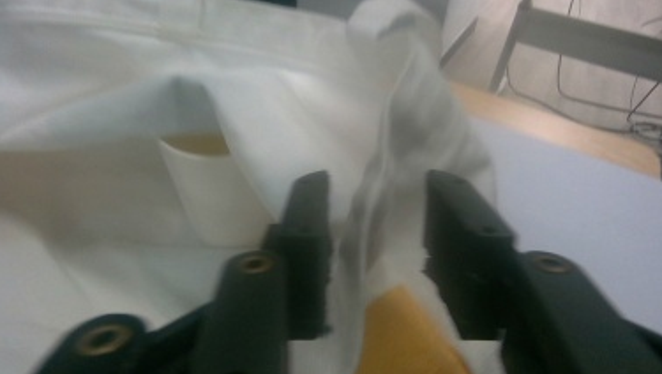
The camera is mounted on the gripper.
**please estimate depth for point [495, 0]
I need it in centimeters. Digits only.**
262

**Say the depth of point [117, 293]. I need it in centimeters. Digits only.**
24

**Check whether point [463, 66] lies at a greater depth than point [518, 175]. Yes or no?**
yes

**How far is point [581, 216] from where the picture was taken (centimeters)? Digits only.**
30

